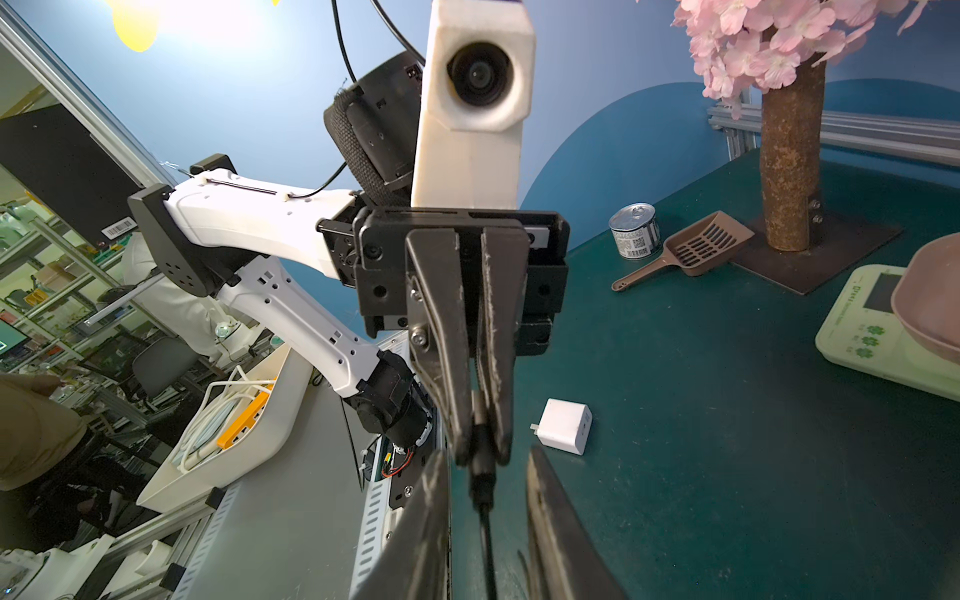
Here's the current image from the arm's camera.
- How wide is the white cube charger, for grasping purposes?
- Roughly 0.058 meters.
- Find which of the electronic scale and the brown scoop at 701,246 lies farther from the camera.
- The brown scoop.
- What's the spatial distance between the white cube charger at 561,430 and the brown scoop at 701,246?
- Roughly 0.367 meters.
